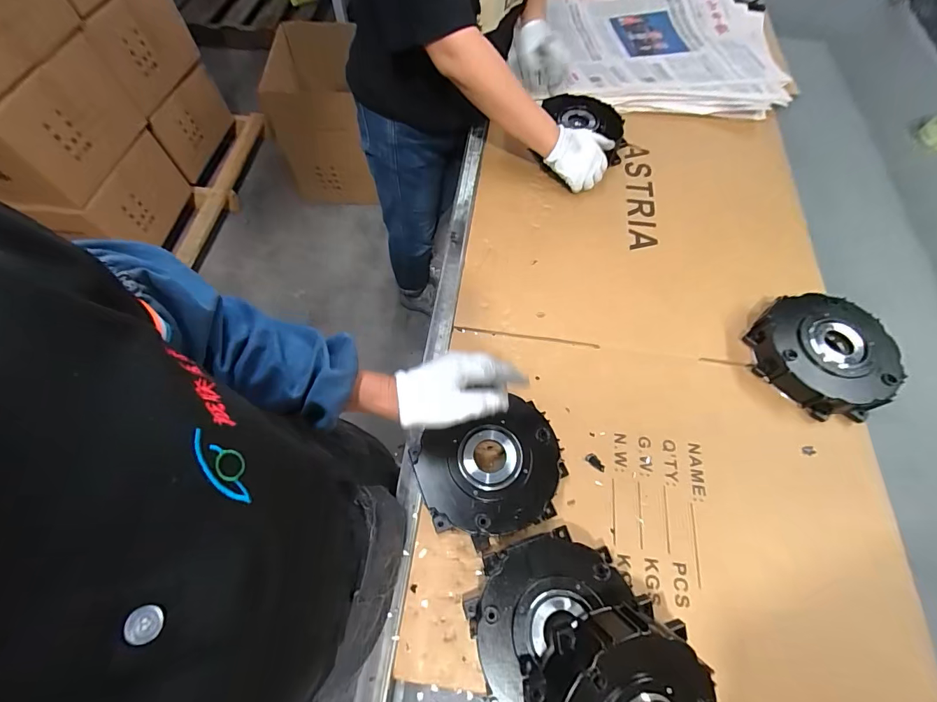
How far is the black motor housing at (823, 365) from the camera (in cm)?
57.9
